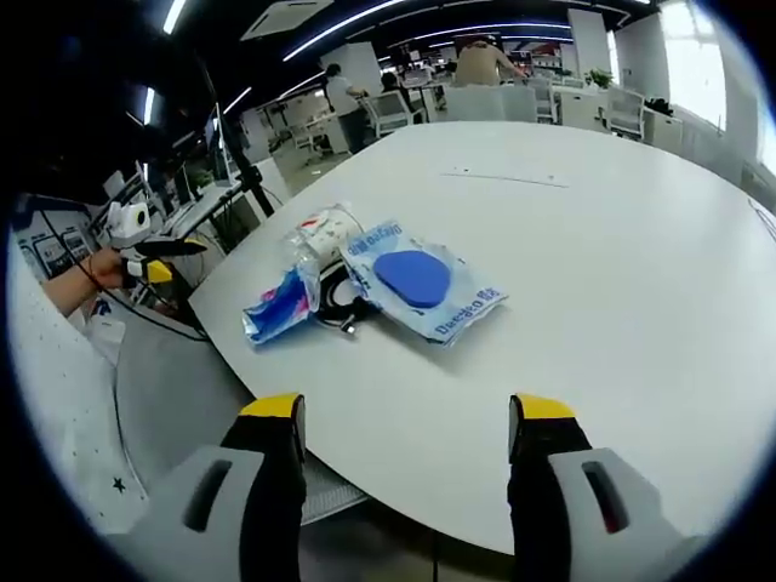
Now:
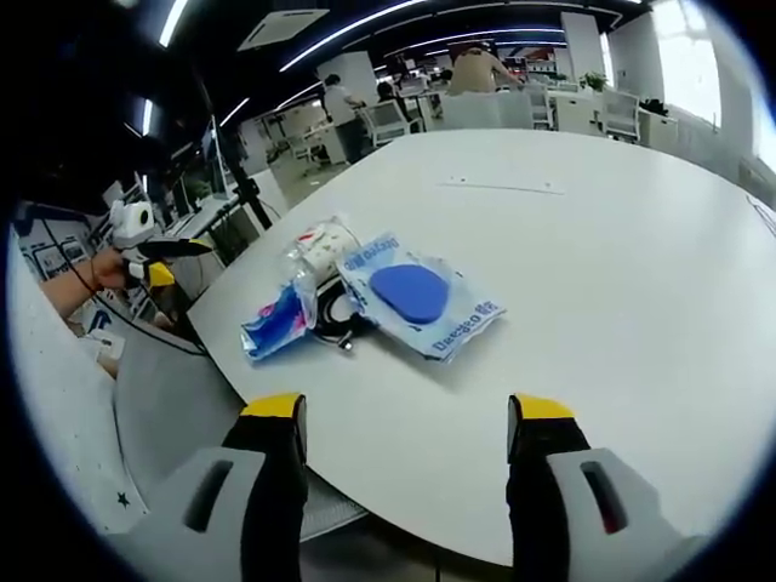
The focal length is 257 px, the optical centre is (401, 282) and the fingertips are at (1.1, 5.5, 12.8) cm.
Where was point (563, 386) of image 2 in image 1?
[563, 374]
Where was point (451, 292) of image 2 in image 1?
[453, 278]
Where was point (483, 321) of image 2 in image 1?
[485, 307]
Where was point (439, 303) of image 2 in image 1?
[441, 288]
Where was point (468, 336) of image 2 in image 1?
[470, 320]
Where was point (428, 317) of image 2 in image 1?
[431, 301]
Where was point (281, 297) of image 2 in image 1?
[284, 281]
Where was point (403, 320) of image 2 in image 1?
[405, 304]
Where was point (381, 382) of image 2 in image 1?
[383, 365]
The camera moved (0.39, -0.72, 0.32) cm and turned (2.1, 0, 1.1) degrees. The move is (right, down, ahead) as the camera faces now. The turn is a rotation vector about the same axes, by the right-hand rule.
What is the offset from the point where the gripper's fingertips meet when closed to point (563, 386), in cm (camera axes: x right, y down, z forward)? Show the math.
Match in image 1: (563, 374)
Lens distortion: too large to triangulate
Depth by eye ≈ 19.3 cm
Right of the camera ≈ 15.3 cm
Down from the camera ≈ 9.9 cm
From the fingertips = (right, down, depth) - fingertips = (15.3, 9.9, 19.3) - (1.1, 5.5, 12.8) = (14.2, 4.4, 6.5) cm
Is that point where the fingertips would close? no
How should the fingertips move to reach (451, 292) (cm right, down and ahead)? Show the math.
Match in image 1: (453, 278)
Lens distortion: small
Corrected for the turn = (453, 278) rotated by (-2.1, 0, -1.1) degrees = (453, 286)
Disparity in y = 286 - 292 = -6 px, too small to triangulate
Depth by eye ≈ 29.2 cm
Right of the camera = (x - centre x) · depth / focal length = (451 - 401) · 29.2 / 257 = 5.7 cm
Down from the camera = (y - centre y) · depth / focal length = (292 - 282) · 29.2 / 257 = 1.1 cm
From the fingertips = (right, down, depth) - fingertips = (5.7, 1.1, 29.2) - (1.1, 5.5, 12.8) = (4.6, -4.4, 16.4) cm
Is that point where the fingertips would close? no
